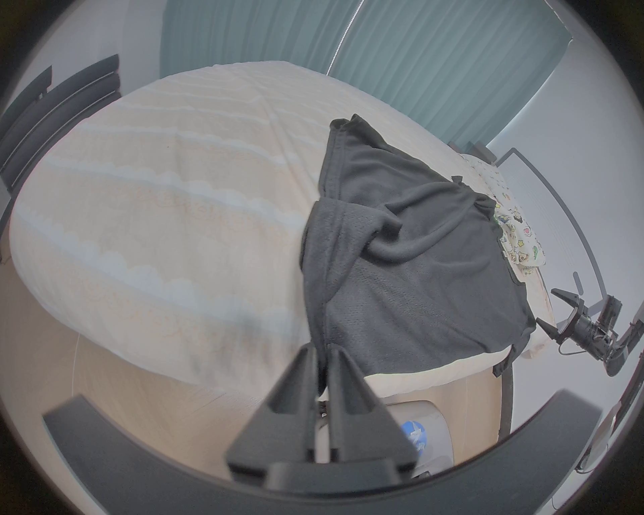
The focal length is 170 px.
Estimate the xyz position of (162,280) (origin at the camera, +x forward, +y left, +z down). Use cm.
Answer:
(7.8, 9.1, 1.3)

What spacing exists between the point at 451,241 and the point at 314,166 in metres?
0.207

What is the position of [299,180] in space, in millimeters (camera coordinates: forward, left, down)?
(154, 21, -72)

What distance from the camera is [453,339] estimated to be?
0.465 ft

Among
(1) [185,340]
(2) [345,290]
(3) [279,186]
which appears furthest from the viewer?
(3) [279,186]

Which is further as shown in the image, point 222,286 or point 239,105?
point 239,105

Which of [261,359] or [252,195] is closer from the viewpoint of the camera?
[261,359]

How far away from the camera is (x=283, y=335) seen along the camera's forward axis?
9.5cm

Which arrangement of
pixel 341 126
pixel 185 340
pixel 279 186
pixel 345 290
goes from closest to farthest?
pixel 185 340
pixel 345 290
pixel 279 186
pixel 341 126

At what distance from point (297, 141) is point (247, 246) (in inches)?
6.41

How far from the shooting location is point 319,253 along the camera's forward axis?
10.6 cm

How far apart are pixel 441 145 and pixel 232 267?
4.251 ft

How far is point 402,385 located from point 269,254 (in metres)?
0.148

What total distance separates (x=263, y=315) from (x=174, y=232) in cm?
7.8

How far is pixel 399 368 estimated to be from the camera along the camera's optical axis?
0.113m

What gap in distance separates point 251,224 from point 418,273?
0.483 ft

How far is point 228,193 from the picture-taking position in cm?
12.0

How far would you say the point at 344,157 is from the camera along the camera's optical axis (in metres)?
0.202

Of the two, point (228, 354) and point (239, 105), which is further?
point (239, 105)

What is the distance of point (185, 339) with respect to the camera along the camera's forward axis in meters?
0.075

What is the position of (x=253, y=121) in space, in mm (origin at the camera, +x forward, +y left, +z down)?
(184, 89, -179)

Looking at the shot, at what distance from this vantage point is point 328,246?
0.108 m

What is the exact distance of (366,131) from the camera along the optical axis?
0.234 meters
